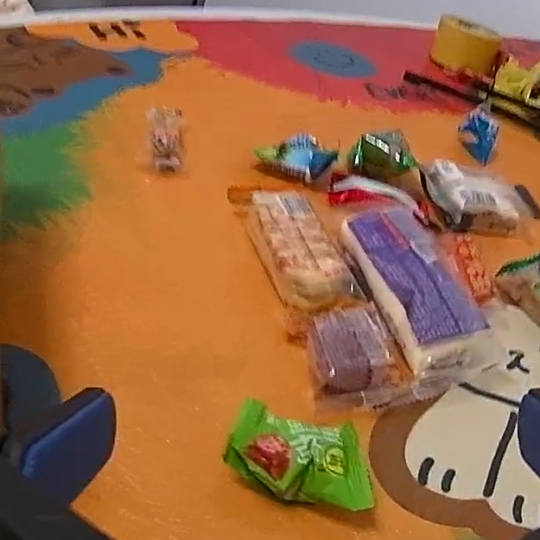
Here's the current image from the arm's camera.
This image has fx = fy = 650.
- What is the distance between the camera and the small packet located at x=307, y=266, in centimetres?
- 33.7 cm
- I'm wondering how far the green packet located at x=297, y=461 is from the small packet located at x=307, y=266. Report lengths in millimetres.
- 123 mm
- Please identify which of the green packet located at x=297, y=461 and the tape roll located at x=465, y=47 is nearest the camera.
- the green packet
